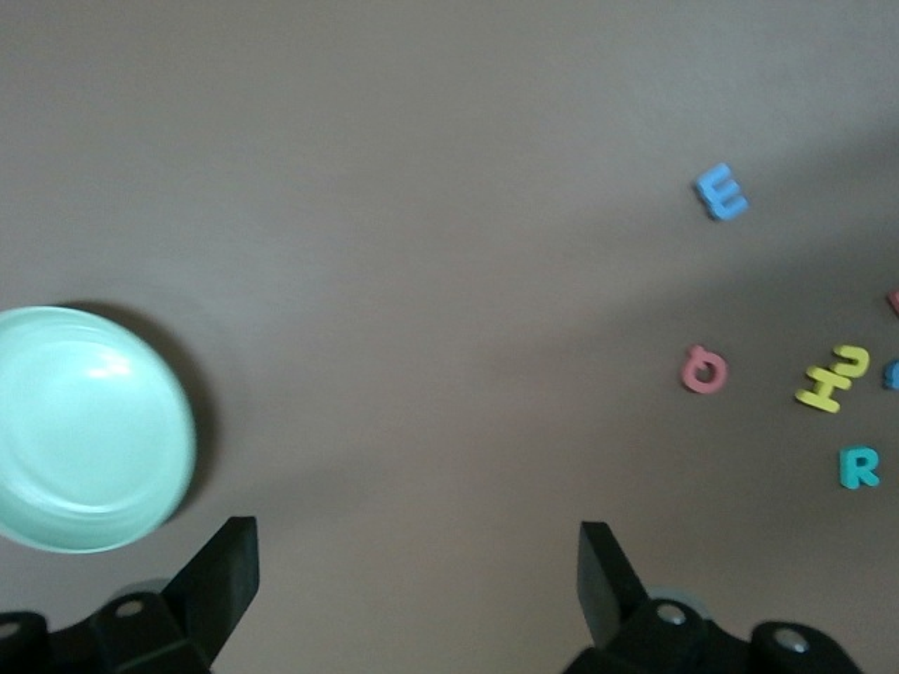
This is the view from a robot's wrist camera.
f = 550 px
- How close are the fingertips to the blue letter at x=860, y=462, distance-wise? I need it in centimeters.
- approx. 44.7 cm
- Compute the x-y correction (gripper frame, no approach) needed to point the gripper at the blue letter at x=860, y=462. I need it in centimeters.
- 34.6 cm right; 6.1 cm down
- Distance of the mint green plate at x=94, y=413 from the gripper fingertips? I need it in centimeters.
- approx. 38.8 cm
